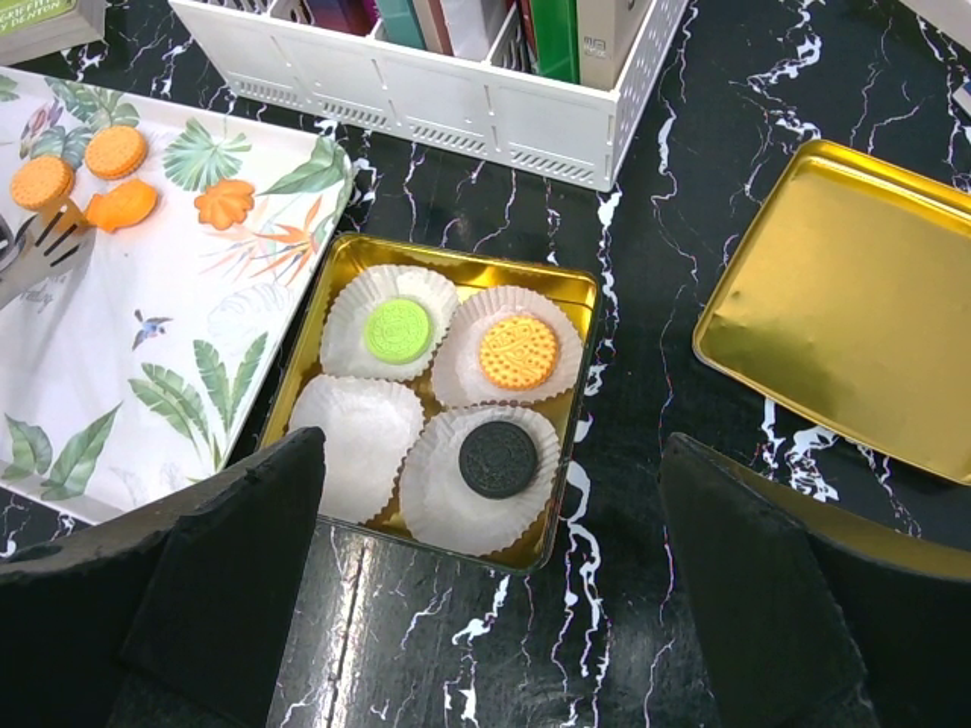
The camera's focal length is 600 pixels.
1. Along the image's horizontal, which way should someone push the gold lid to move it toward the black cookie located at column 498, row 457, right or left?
left
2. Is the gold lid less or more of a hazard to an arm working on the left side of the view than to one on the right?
less
